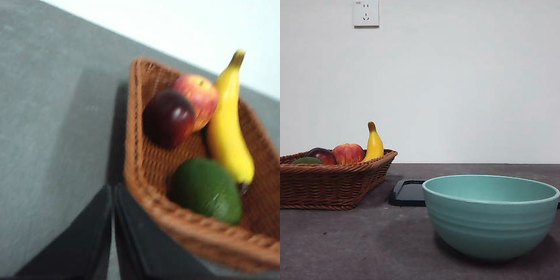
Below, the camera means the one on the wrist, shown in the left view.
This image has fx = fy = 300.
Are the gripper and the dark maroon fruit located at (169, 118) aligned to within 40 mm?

No.

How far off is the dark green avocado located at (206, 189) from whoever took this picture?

259 mm.

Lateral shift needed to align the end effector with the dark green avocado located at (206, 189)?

79 mm right.

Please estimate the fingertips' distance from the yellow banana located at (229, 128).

301 mm.

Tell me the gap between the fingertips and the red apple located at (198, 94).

289 mm.

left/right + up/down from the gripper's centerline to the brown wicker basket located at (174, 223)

43 mm right; 74 mm down.

